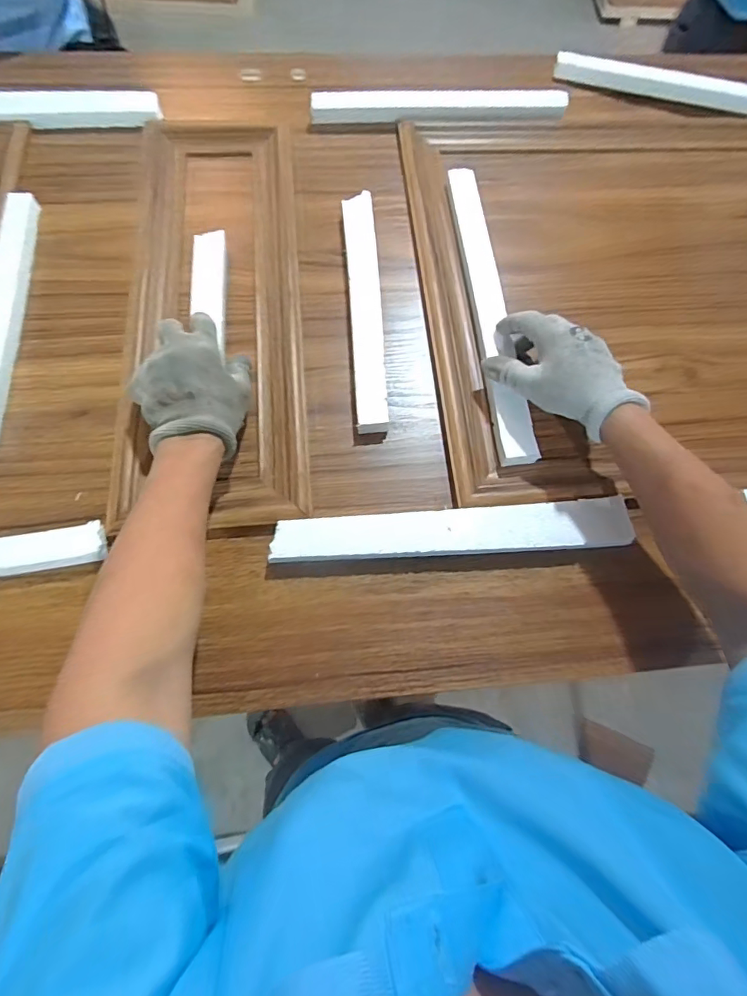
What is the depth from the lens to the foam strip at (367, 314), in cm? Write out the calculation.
Opposite edges: (358, 194), (373, 435)
Physical span parallel to the image plane ≈ 25.9 cm
Span in pixels = √((373 - 358)² + (435 - 194)²) = 241 px
Focal length ≈ 480 px
Distance = focal length × physical span / span in pixels = 480 × 25.9 / 241 = 51.6 cm
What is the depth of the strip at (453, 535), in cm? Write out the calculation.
Opposite edges: (269, 546), (630, 521)
Physical span parallel to the image plane ≈ 32.6 cm
Span in pixels = √((630 - 269)² + (546 - 521)²) = 362 px
Distance = focal length × physical span / span in pixels = 480 × 32.6 / 362 = 43.2 cm
